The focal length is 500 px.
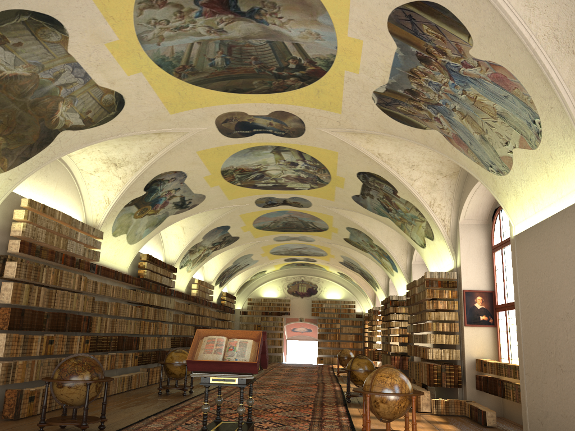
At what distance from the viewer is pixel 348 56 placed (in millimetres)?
9574

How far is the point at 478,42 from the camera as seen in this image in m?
7.46

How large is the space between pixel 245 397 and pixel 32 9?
38.7 ft

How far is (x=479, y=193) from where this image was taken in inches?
526

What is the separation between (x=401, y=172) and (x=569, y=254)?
6742 mm

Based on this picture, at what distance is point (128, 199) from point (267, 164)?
181 inches

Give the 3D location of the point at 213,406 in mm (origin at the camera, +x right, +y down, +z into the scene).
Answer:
(-1983, 4817, 13272)

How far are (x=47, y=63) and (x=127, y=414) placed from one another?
7826mm

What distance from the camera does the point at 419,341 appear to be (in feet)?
50.9

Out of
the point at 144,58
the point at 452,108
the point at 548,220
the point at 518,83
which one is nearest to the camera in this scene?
the point at 518,83

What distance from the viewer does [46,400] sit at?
908cm

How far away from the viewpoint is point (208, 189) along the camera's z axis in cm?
1823

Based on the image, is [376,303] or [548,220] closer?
[548,220]

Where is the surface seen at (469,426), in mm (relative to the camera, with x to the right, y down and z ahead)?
(4184, 4626, 11432)

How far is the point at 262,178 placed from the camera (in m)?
18.1

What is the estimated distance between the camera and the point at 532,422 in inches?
352

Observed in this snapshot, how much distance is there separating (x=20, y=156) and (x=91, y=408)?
632 centimetres

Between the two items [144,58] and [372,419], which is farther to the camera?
[372,419]

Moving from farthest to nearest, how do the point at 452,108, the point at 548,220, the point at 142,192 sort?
the point at 142,192 → the point at 452,108 → the point at 548,220

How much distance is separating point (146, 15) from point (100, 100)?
9.07 feet

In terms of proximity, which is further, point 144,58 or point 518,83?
point 144,58

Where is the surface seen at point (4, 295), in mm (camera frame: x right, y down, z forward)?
(-6184, 1532, 10890)

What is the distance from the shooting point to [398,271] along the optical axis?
22.9 meters
